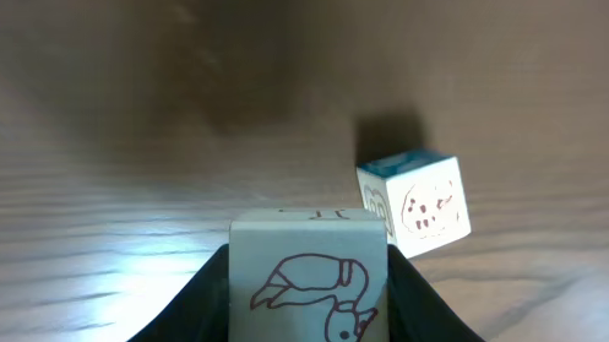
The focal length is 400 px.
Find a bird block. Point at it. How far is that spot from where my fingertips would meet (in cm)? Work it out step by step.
Where the fingertips would meet: at (301, 267), depth ≈ 9.5 cm
Bird block: at (306, 253), depth ≈ 7.6 cm
Ahead = object depth − fingertip depth = 7.6 − 9.5 = -1.9 cm
Right of the fingertips ≈ 0.1 cm
Down from the fingertips ≈ -1.0 cm
Straight-line distance = √(ahead² + right² + down²) = √((-1.9)² + 0.1² + (-1.0)²) = 2.1 cm
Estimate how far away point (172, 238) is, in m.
0.152
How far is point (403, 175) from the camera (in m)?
0.146
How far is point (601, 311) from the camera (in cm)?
21.3
